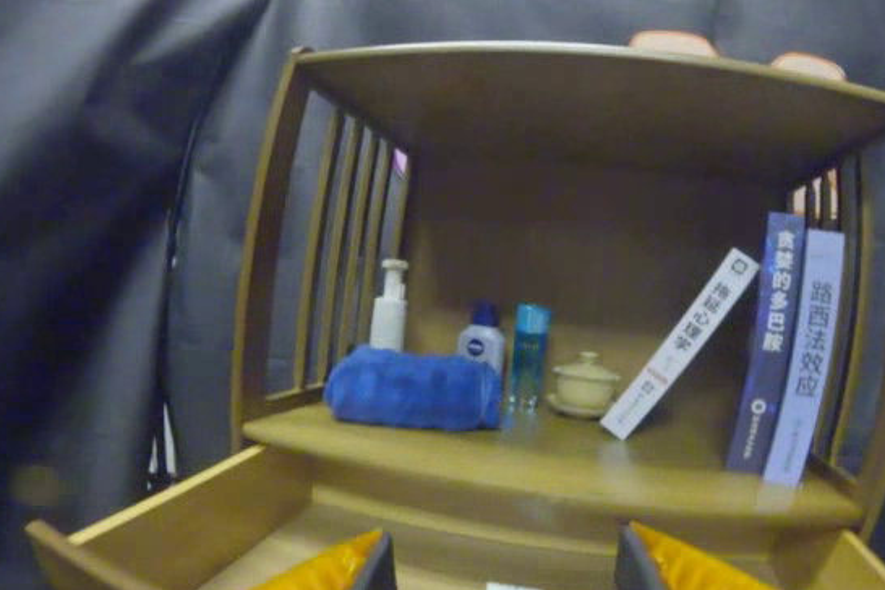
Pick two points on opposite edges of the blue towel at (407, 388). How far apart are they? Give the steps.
Actual span ≈ 16.8 cm
Edge pixels: (329, 381), (500, 398)
Apparent span = √((500 - 329)² + (398 - 381)²) = 172 px
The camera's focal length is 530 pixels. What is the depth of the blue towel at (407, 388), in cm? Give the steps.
Depth = focal length · actual span / apparent span = 530 · 16.8 / 172 = 51.8 cm
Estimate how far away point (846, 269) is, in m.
0.45
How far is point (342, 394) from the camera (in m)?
0.48
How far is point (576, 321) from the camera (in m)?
0.73
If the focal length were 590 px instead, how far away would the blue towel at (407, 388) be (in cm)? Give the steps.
Depth = focal length · actual span / apparent span = 590 · 16.8 / 172 = 57.6 cm
